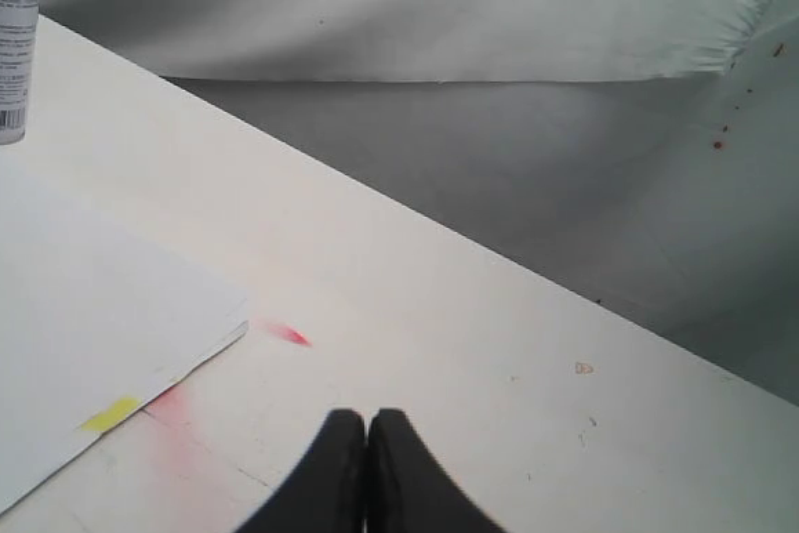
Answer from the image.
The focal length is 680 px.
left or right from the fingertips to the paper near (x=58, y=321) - Left
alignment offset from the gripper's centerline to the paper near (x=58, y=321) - 0.163m left; 0.068m down
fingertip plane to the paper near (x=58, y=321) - 0.252m
